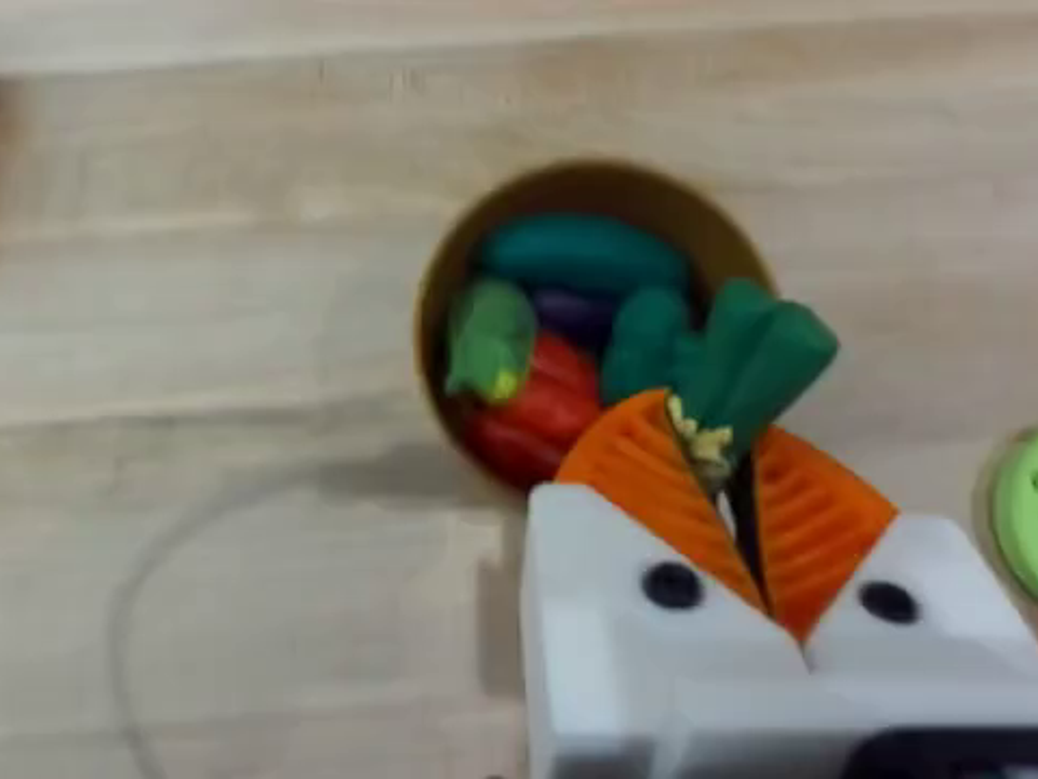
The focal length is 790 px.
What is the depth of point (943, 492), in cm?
38.3
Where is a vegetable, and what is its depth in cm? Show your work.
Position in the image: (582, 252)
Endpoints: (483, 245), (685, 262)
Span in the image = √((685 − 483)² + (262 − 245)²) = 203 px
Actual span ≈ 8.5 cm
Distance = focal length × actual span / span in the image = 790 × 8.5 / 203 = 33.1 cm
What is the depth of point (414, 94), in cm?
42.0
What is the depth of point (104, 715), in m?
0.354
